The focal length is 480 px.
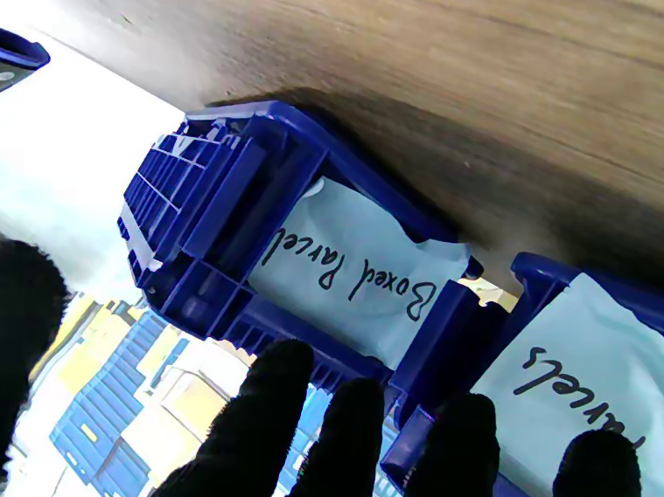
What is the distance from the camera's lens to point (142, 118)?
713 millimetres

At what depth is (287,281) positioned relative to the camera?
29.4 centimetres

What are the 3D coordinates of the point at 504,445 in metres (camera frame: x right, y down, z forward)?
(0.078, 0.089, 0.215)

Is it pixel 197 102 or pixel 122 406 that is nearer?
pixel 197 102

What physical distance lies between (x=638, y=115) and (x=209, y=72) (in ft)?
0.953

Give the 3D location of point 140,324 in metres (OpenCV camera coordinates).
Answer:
(-0.252, 0.100, 0.611)

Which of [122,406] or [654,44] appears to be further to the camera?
[122,406]

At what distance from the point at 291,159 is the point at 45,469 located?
55.1cm

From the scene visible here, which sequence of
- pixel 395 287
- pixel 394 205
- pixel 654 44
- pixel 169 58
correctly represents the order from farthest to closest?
pixel 169 58 → pixel 395 287 → pixel 394 205 → pixel 654 44

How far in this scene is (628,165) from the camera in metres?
0.148

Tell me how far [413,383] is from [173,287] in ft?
0.460

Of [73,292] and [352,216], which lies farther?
[73,292]

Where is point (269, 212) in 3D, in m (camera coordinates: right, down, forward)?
(-0.035, -0.019, 0.260)

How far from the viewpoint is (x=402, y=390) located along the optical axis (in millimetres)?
256

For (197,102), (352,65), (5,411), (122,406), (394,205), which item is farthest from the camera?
(122,406)

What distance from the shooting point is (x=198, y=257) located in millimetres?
248

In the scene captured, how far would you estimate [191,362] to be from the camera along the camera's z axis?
0.568m

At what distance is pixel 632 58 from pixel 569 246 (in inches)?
5.44

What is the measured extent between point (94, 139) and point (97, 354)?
334mm

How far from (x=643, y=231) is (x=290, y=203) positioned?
160 mm

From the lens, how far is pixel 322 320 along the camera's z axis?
307mm

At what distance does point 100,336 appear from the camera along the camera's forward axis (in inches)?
24.39

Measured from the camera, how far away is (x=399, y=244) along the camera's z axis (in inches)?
12.26
